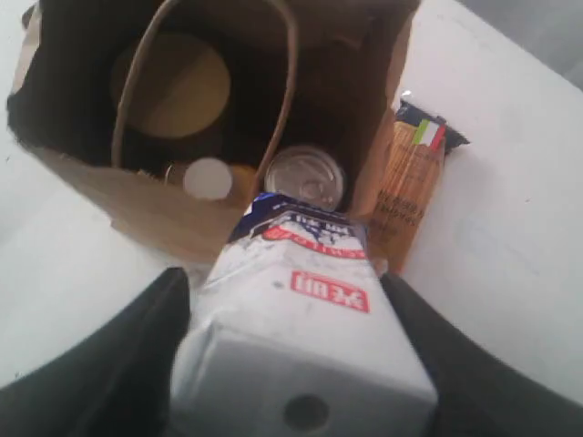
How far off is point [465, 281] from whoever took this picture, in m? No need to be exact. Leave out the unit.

0.50

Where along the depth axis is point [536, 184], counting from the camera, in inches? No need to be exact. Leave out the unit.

22

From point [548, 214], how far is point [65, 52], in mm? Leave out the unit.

524

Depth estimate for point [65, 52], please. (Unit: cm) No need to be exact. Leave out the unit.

29

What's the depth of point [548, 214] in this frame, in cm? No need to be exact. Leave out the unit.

54

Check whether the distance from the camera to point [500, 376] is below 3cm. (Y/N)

N.

